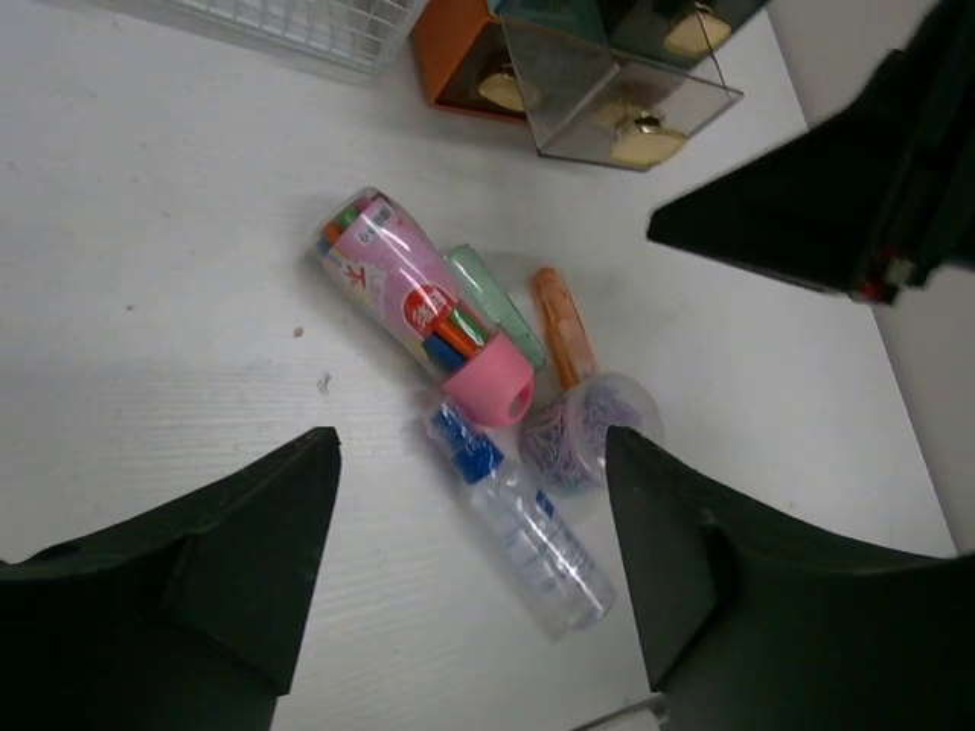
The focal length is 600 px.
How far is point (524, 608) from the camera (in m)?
0.30
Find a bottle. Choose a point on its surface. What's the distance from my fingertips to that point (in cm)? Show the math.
Where the fingertips would meet: pixel (468, 439), depth ≈ 14.9 cm
Bottle: pixel (573, 593), depth ≈ 29.0 cm
Ahead = object depth - fingertip depth = 29.0 - 14.9 = 14.1 cm
Right of the fingertips ≈ 4.6 cm
Down from the fingertips ≈ 9.1 cm
Total distance = √(ahead² + right² + down²) = √(14.1² + 4.6² + 9.1²) = 17.4 cm
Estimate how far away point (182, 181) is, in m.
0.28
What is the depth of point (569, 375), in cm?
35.3
